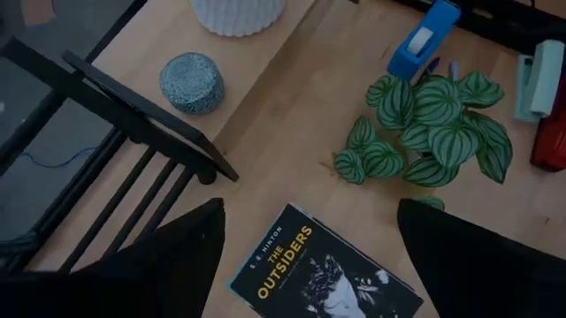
If the blue tape dispenser is towed to the left on screen, is it being pulled toward the book?
1) yes
2) no

1

If this photo were flipped top to bottom, would the blue tape dispenser appear to the left or right of the book?
1) right
2) left

1

Taking image rows numbered from the top, is the row of the blue tape dispenser minus the row of the book negative or positive?
1) negative
2) positive

1

